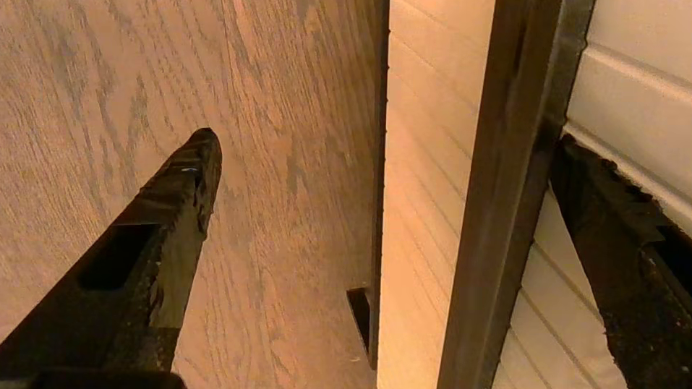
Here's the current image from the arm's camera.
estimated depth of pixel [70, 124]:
14.5 inches.
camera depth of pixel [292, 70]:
15.5 inches.
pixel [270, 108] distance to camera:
16.0 inches.
